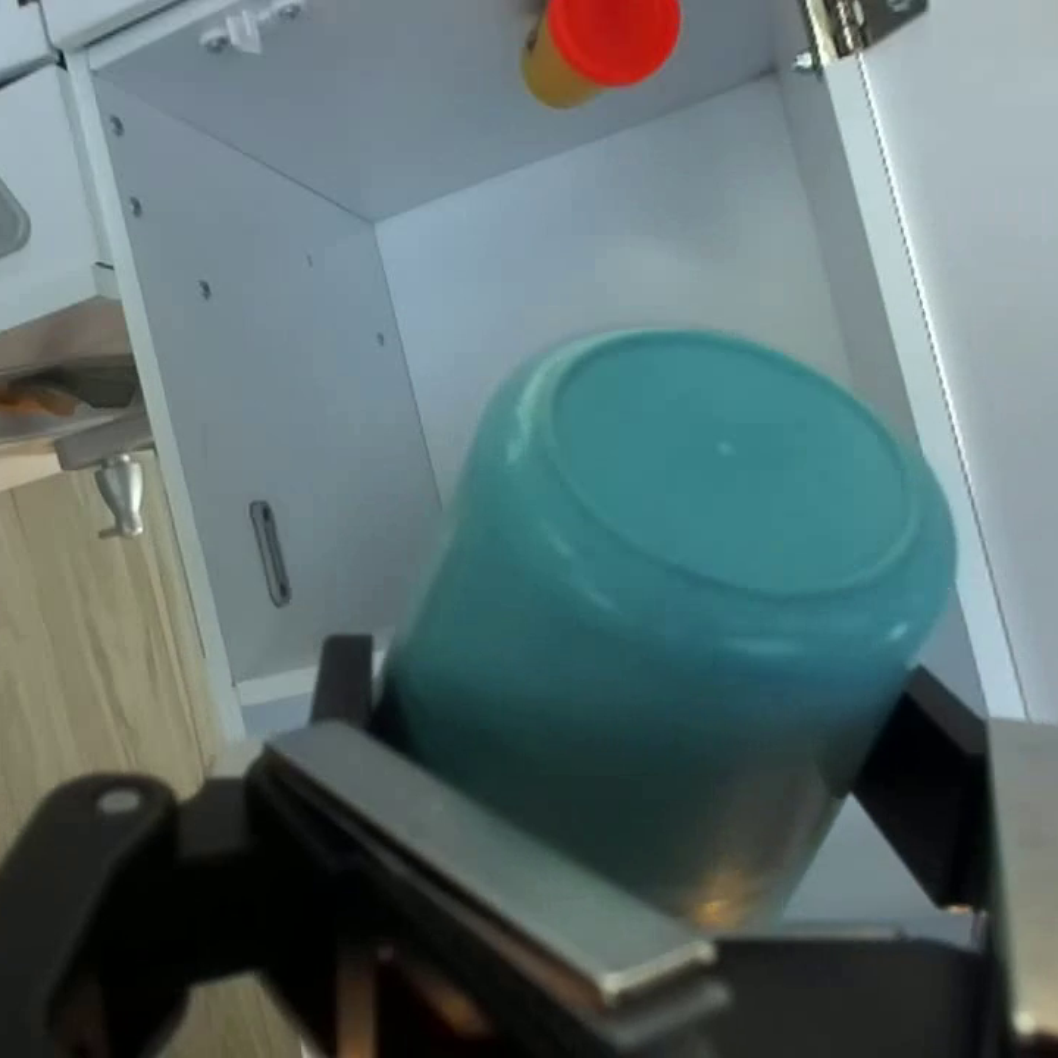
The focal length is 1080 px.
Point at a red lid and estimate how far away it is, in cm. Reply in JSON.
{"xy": [625, 53], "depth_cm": 40.8}
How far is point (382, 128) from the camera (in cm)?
52.0
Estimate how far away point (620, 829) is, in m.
0.126
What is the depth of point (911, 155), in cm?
30.4
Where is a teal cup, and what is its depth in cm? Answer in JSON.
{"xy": [651, 656], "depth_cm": 11.4}
